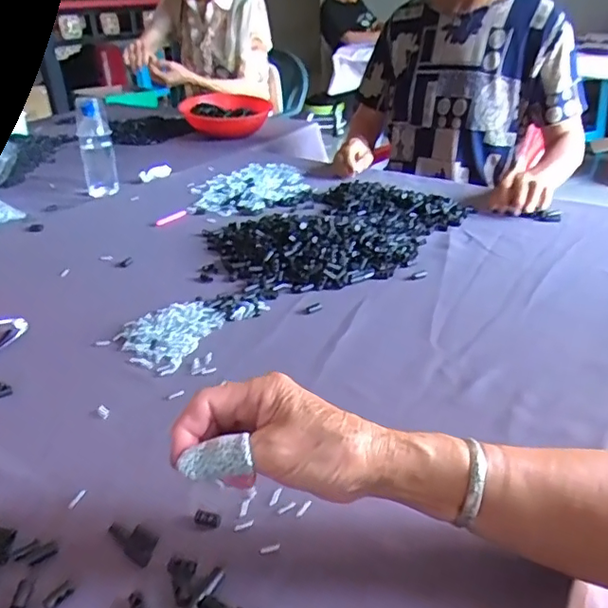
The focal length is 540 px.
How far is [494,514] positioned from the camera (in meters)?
0.323

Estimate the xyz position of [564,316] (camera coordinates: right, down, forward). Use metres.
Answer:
(0.303, 0.015, 0.628)

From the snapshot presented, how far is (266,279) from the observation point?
2.297 ft

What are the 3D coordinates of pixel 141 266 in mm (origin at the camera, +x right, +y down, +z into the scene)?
(-228, -52, 759)

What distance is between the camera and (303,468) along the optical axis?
308mm

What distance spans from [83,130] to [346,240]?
1.977 feet

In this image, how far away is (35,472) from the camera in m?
0.439

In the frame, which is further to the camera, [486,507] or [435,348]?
[435,348]

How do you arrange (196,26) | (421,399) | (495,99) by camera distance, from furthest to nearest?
(196,26) → (495,99) → (421,399)

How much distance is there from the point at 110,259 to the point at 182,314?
229 millimetres

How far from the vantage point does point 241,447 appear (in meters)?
0.312

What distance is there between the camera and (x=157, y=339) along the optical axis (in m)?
0.585

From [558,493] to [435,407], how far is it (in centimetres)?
18.3

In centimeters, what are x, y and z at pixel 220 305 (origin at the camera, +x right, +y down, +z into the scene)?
(-10.0, 0.2, 64.3)

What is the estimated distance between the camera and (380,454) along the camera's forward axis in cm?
31.7

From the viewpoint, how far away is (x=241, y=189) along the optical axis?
101.0 centimetres

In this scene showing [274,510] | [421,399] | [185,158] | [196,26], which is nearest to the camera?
[274,510]

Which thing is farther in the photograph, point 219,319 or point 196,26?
point 196,26

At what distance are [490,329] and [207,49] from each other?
138.8 cm

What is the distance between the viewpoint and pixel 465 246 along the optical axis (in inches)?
30.75

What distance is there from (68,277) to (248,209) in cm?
32.3

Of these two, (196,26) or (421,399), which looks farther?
(196,26)

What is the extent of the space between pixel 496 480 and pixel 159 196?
865 millimetres
